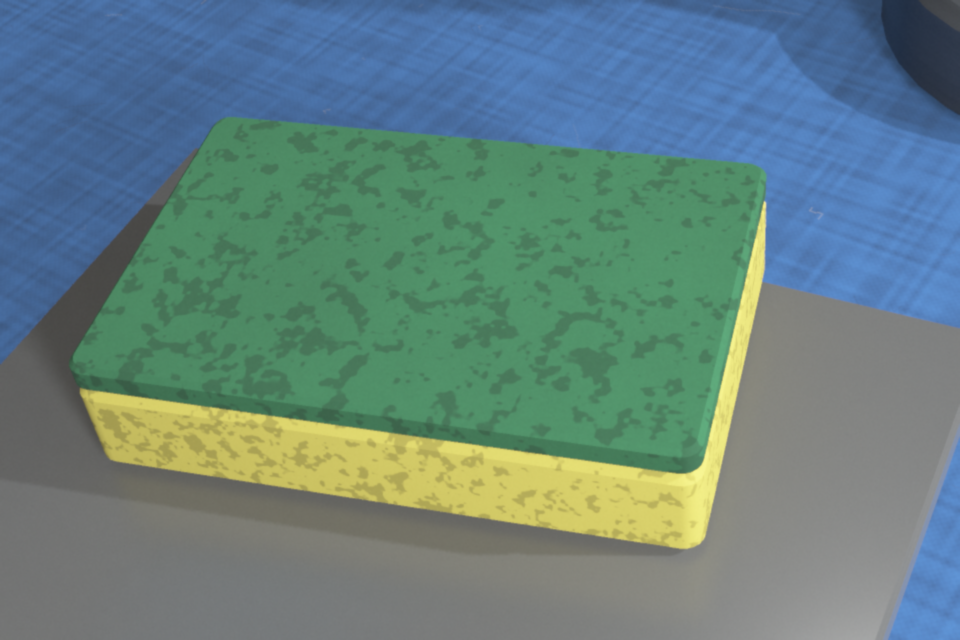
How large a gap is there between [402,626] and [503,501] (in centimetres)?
2.7

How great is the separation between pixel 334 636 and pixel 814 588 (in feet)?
0.258

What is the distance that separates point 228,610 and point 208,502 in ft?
0.081

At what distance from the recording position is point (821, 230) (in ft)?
1.451

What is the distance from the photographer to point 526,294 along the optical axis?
11.00 inches

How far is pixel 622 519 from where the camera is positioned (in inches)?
10.47

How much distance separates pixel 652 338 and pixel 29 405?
12.4 cm

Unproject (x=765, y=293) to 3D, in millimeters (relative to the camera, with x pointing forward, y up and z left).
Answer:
(311, 5, -55)

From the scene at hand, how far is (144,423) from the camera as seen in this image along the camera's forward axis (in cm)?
28.4

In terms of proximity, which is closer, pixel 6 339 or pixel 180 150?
pixel 6 339

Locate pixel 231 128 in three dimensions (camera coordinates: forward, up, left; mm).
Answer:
(323, 38, 50)

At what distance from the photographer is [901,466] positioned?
10.91 inches

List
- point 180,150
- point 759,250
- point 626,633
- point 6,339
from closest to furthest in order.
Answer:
1. point 626,633
2. point 759,250
3. point 6,339
4. point 180,150

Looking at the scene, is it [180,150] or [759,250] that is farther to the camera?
[180,150]

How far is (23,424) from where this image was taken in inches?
12.09

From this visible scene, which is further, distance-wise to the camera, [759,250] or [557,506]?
[759,250]

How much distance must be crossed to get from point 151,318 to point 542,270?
70 mm

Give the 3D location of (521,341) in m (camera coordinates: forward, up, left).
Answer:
(0.271, -0.004, -0.007)

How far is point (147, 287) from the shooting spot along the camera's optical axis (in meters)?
0.291

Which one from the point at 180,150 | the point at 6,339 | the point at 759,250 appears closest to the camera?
the point at 759,250

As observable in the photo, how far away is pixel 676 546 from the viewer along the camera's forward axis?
0.267 m

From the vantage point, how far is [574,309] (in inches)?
10.85

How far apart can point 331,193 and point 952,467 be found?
169mm
